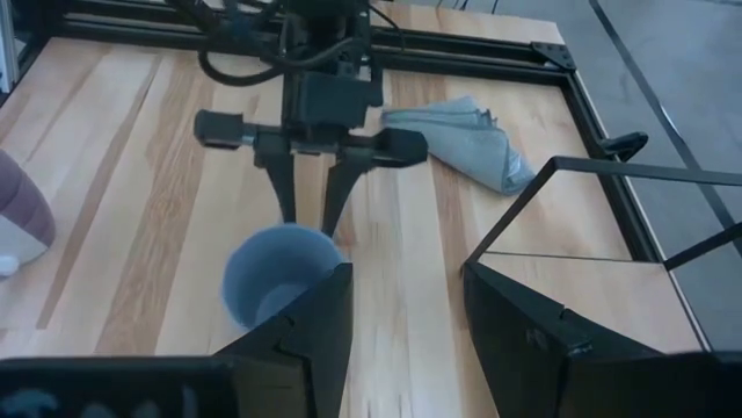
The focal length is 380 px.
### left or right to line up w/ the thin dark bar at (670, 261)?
right

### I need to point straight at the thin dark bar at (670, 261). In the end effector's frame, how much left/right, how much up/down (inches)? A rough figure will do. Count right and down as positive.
[11, 5]

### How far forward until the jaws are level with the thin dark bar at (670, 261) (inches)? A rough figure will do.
9

